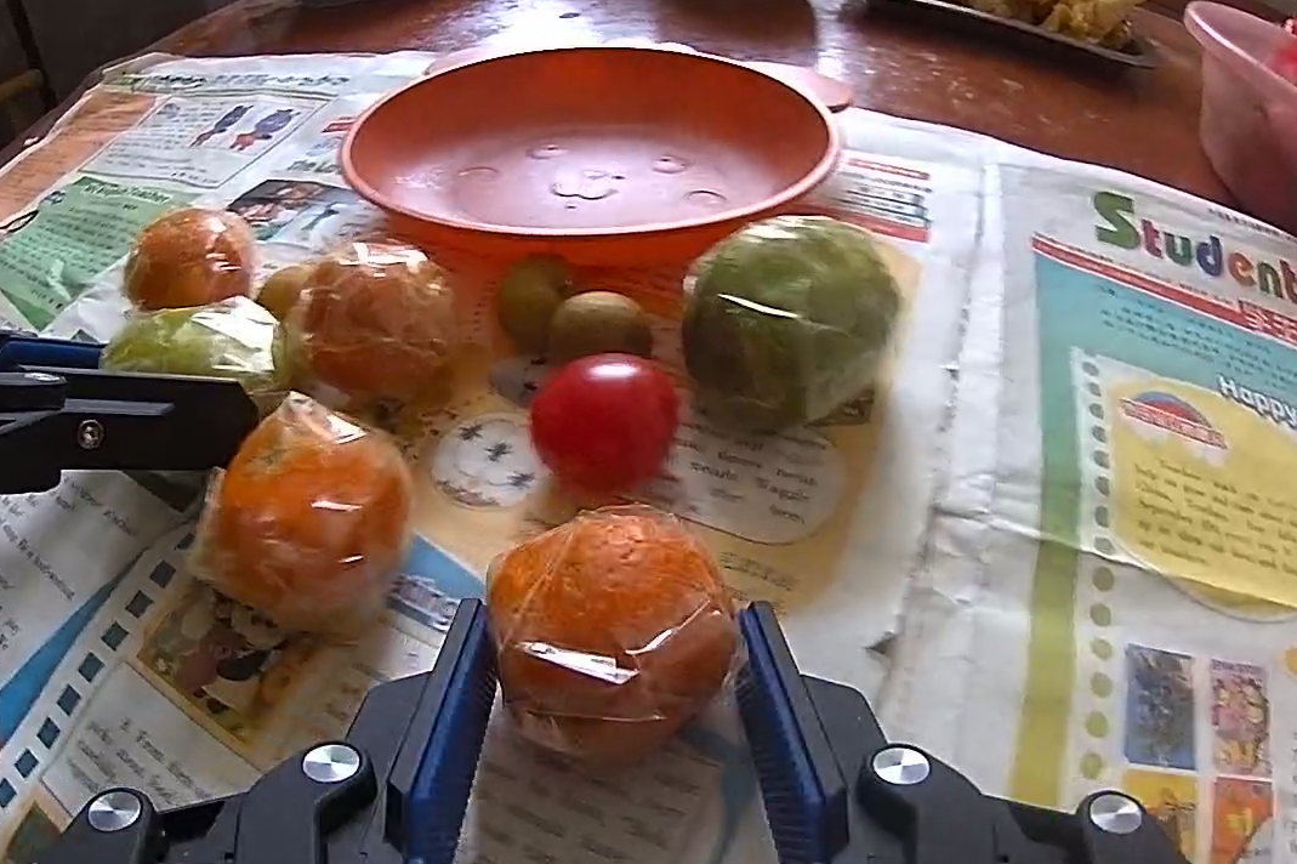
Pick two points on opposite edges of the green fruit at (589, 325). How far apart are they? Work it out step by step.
Real span ≈ 2.2 cm
Endpoints: (549, 329), (648, 321)
Apparent span = √((648 − 549)² + (329 − 321)²) = 99 px
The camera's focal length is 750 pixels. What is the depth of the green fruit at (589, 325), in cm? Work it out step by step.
Depth = focal length × real span ÷ apparent span = 750 × 2.2 ÷ 99 = 16.7 cm
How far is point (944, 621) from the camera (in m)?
0.132
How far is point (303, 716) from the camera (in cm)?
12.6
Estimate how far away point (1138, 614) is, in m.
0.127
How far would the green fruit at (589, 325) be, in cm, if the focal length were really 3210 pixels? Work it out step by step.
Depth = focal length × real span ÷ apparent span = 3210 × 2.2 ÷ 99 = 71.3 cm
